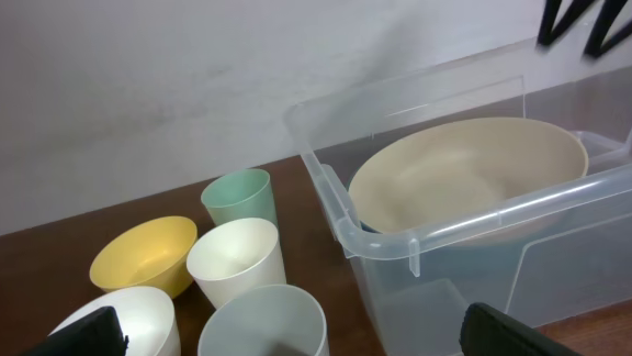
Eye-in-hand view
Move the white bowl at <143, 303>, not the camera: which way, horizontally, gets it centred in the image?
Right
If the robot moves its gripper to the left, does the gripper head toward the yellow bowl at <139, 259>? (Y/N)
Y
